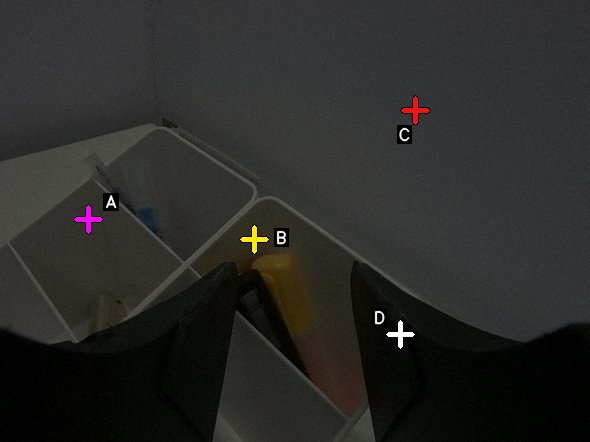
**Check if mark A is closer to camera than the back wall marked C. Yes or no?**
Yes

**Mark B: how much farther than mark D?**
10.9 cm

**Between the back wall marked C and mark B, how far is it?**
17.8 cm

